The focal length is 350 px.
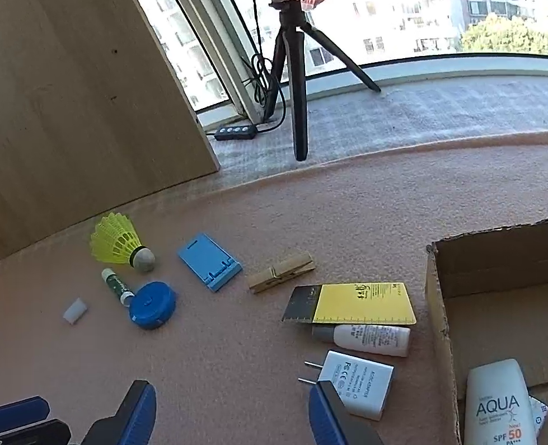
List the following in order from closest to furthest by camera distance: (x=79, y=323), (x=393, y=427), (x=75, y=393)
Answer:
(x=393, y=427) < (x=75, y=393) < (x=79, y=323)

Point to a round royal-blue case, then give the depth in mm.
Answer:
(153,305), 308 mm

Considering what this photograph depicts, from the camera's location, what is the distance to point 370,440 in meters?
0.075

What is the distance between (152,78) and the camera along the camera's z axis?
0.381m

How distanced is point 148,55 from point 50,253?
0.352 metres

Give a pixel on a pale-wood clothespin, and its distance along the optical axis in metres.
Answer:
(281,272), 0.289 metres

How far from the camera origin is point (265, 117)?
511 mm

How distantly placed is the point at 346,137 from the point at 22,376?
51.1 centimetres

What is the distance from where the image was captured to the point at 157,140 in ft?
1.411

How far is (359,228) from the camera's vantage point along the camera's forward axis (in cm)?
31.3

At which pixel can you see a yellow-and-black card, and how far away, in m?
[357,304], 0.248 m

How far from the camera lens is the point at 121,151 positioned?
0.439m

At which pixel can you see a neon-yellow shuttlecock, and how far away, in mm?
(117, 246), 358 mm

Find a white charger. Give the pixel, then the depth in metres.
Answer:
(355, 383), 0.196 metres

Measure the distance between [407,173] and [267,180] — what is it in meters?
0.157

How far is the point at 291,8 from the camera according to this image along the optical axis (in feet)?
1.163

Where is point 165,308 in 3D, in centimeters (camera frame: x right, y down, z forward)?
(-10.1, 7.8, 30.3)

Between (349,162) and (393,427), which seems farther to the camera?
(349,162)

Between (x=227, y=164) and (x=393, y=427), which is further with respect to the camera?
(x=227, y=164)

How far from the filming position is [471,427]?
5.83 inches

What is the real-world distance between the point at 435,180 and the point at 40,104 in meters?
0.504

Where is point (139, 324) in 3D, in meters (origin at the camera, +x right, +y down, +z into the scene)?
(-0.128, 0.094, 0.300)

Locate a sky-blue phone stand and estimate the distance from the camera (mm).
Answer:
[209,262], 335 mm
